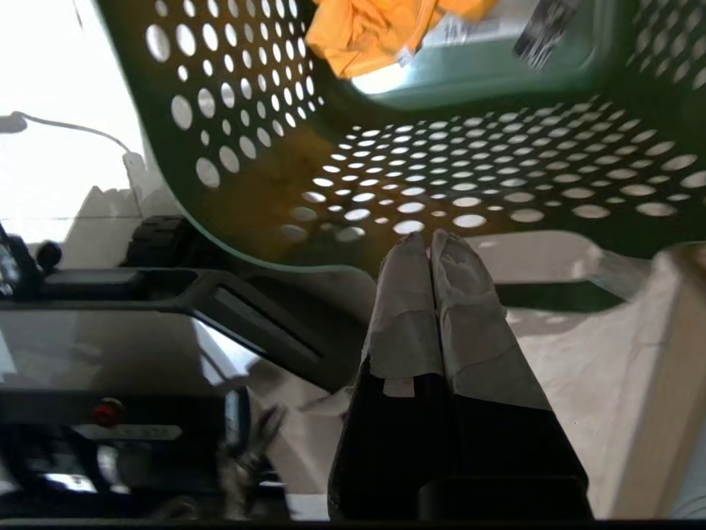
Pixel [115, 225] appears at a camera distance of 653 mm.
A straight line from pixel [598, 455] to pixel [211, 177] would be 730 mm long.
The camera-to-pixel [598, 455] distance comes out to 731 mm.
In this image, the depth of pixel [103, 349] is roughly 454 mm.
